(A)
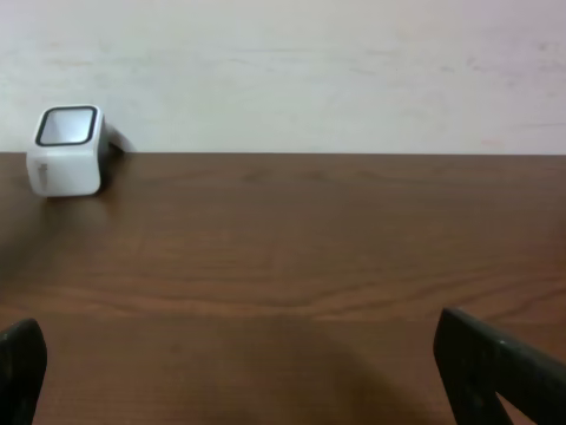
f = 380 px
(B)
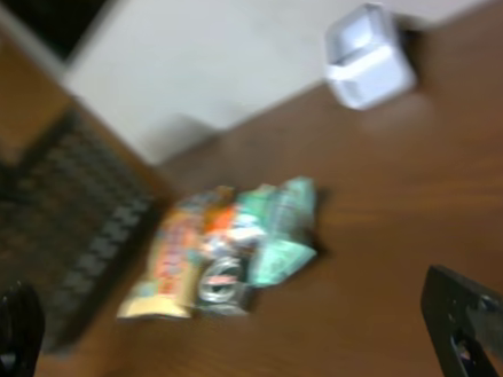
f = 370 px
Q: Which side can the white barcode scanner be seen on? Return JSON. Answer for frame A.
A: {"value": "left"}
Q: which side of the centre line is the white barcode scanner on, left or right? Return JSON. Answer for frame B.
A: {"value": "right"}
